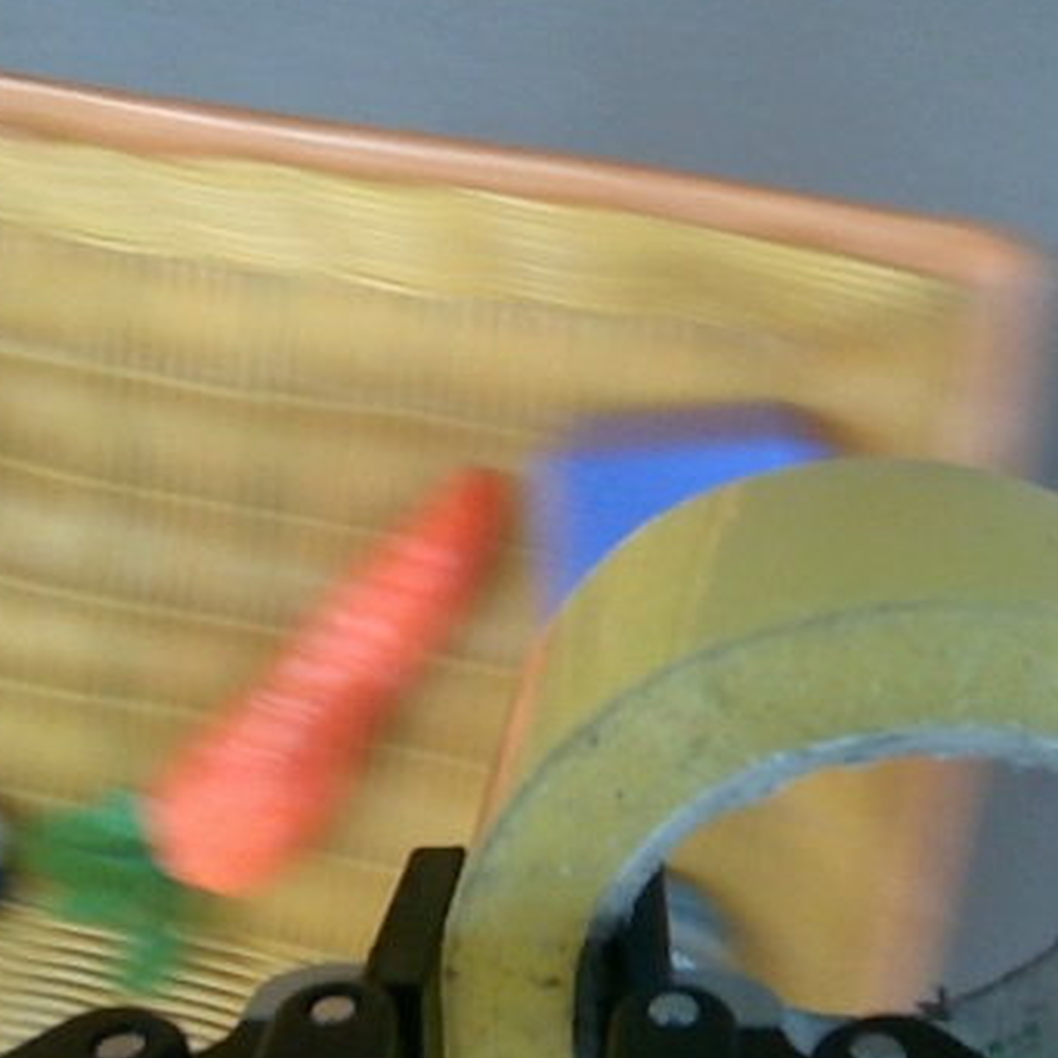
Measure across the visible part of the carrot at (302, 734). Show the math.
True span ≈ 13.8 cm
Endpoints: (172, 874), (509, 516)
Span in pixels = √((509 − 172)² + (874 − 516)²) = 492 px
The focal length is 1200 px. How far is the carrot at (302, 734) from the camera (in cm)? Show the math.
Depth = focal length × true span / span in pixels = 1200 × 13.8 / 492 = 33.7 cm
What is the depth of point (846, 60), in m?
0.31
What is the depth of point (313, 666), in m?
0.32
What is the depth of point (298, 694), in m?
0.32
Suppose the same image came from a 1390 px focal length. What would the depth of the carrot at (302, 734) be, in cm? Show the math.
Depth = focal length × true span / span in pixels = 1390 × 13.8 / 492 = 39.0 cm
